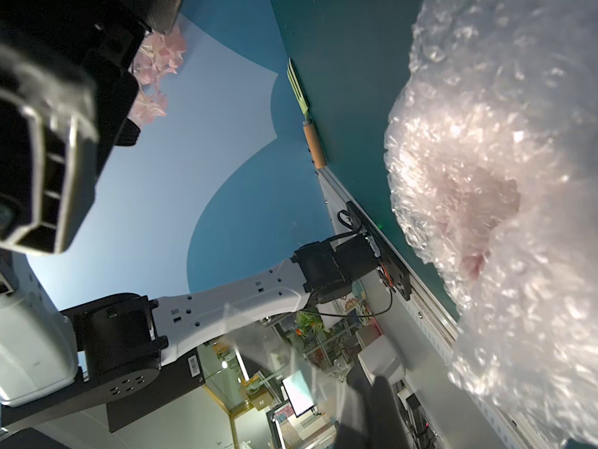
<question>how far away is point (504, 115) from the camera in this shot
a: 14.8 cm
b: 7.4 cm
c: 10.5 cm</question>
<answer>b</answer>
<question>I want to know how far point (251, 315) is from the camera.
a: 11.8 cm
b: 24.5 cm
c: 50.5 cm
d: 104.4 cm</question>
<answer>c</answer>
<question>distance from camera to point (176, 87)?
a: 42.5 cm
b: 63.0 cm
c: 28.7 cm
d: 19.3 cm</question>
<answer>b</answer>
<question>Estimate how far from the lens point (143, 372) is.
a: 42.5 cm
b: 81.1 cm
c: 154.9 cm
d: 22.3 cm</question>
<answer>a</answer>
